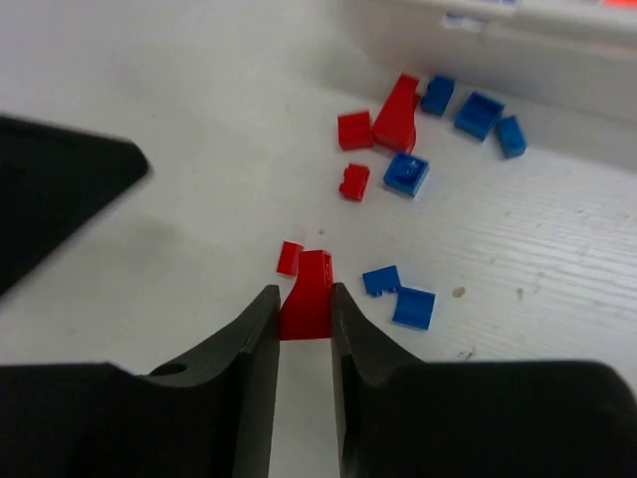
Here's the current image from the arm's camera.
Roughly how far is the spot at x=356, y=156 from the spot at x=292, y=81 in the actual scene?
Approx. 6.1 cm.

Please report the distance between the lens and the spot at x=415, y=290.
Approx. 17.3 cm.

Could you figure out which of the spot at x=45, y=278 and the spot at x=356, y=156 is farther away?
The spot at x=45, y=278.

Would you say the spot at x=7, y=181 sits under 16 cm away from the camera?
Yes.

